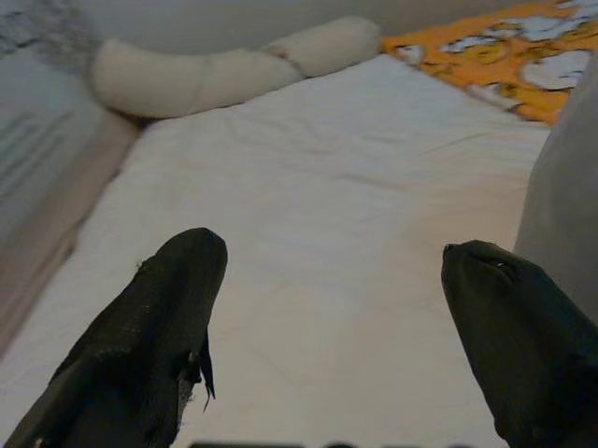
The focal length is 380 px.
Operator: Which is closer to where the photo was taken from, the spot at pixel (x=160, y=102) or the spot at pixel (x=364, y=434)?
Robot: spot at pixel (x=364, y=434)
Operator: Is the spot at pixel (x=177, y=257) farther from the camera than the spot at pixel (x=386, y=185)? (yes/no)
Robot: no
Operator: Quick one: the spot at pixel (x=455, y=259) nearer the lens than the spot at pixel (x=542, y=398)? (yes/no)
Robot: no
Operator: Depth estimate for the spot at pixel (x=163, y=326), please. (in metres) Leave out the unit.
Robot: 0.06
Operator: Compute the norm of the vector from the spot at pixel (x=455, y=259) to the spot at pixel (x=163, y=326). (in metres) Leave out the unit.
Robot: 0.07
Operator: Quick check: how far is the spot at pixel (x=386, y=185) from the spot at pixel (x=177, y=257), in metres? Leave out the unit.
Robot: 0.46
